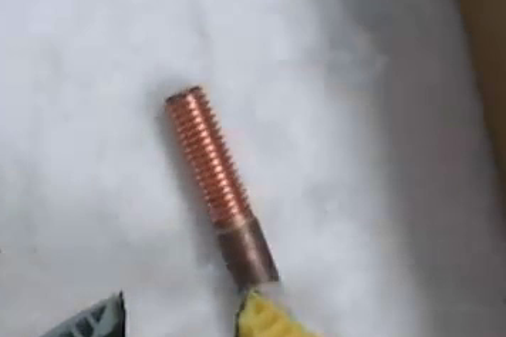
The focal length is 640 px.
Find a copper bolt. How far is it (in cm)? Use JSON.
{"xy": [245, 252], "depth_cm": 13.0}
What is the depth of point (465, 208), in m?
0.141
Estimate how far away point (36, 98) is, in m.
0.132
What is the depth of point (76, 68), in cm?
13.1
